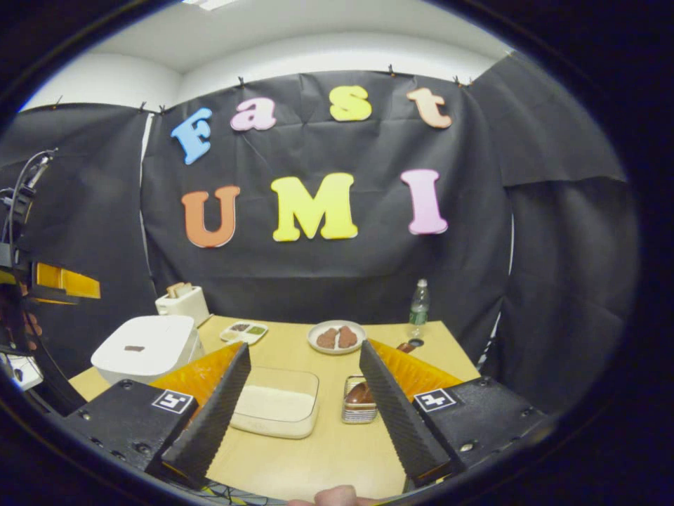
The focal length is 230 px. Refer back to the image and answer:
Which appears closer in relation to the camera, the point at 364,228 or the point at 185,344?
the point at 185,344

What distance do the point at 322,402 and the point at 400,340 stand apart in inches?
13.90

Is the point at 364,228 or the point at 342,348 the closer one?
the point at 342,348

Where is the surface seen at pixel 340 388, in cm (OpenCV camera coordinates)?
(2.1, 36.1, 44.6)

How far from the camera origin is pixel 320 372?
1.693 feet

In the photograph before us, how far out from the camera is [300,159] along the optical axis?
89.8 cm

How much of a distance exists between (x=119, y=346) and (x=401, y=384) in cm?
52.5

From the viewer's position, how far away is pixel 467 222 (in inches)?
33.71

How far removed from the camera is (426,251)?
872 millimetres

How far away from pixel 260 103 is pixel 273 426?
1318 mm

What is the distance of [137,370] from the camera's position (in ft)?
0.695

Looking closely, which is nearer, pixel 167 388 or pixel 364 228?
pixel 167 388

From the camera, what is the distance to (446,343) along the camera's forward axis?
60.2 cm

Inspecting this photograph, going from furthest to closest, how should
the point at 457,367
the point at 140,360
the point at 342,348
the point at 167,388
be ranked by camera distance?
the point at 342,348
the point at 457,367
the point at 140,360
the point at 167,388

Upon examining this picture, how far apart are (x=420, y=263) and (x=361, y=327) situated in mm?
369

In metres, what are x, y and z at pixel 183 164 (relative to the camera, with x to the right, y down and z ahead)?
(-0.718, -0.499, 0.830)

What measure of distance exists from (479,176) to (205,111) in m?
1.374

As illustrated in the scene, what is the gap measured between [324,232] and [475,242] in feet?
2.173

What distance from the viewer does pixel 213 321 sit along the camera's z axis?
31.27 inches

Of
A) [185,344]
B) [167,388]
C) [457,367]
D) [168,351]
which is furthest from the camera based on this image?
[457,367]

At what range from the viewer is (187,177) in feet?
2.774

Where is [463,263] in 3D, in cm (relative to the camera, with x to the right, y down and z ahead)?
(54.5, 4.5, 86.3)

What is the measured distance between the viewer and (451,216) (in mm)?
863
